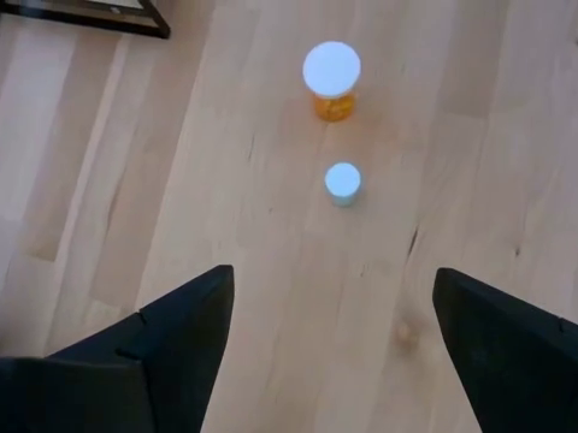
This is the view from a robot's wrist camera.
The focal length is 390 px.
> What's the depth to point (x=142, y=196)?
387 mm
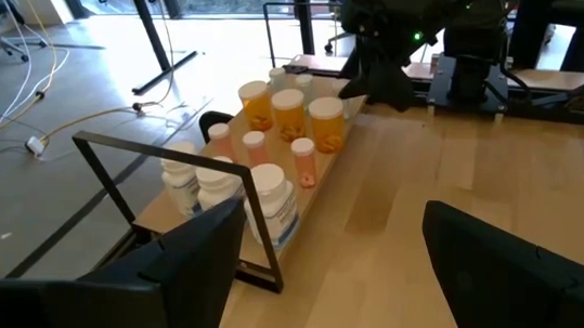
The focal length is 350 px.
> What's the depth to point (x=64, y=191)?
1962 mm
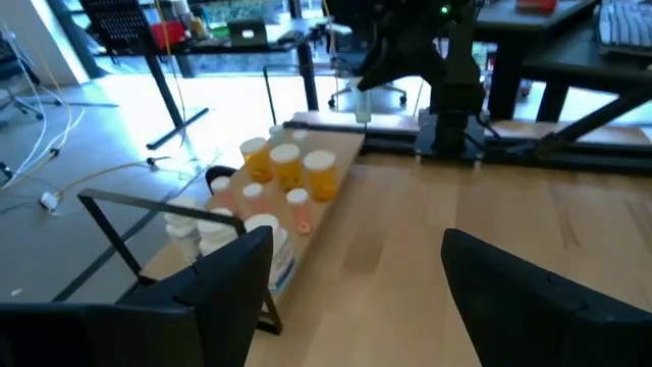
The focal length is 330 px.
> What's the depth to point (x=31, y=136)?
3166 mm
